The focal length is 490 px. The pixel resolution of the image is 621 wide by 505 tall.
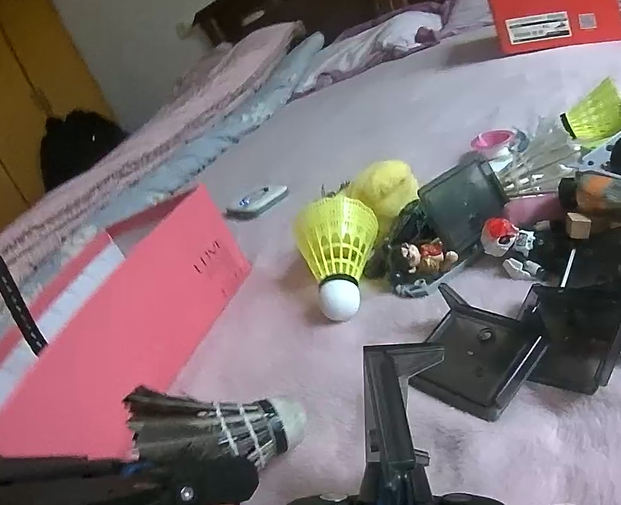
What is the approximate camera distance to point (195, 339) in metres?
0.397

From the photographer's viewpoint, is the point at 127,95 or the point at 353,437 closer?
the point at 353,437

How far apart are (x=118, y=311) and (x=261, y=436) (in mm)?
182

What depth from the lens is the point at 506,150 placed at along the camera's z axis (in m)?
0.438

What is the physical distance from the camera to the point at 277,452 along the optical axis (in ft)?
0.714

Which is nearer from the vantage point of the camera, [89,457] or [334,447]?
[334,447]

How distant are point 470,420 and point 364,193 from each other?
19.4 cm

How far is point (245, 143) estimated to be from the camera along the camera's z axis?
1.325 meters

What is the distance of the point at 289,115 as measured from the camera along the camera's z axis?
1330 millimetres

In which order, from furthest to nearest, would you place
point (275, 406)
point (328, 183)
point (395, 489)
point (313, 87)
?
point (313, 87)
point (328, 183)
point (275, 406)
point (395, 489)

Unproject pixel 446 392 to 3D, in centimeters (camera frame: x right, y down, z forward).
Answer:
(6.3, 6.5, 21.8)

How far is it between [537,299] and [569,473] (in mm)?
95

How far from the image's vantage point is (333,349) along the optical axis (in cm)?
29.8

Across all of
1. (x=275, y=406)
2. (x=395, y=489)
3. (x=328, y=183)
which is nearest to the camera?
(x=395, y=489)

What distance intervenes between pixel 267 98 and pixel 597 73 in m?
1.146

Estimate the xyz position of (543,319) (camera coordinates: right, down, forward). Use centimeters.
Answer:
(11.1, 3.0, 21.8)

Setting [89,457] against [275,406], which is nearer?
[275,406]

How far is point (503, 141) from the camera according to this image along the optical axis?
0.457m

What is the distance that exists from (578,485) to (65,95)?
10.189ft

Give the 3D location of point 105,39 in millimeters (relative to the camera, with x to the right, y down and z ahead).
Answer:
(-1238, -1303, 2578)

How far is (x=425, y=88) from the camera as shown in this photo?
0.854m

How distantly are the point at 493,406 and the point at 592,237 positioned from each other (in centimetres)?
11.8

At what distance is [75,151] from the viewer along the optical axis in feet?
8.250
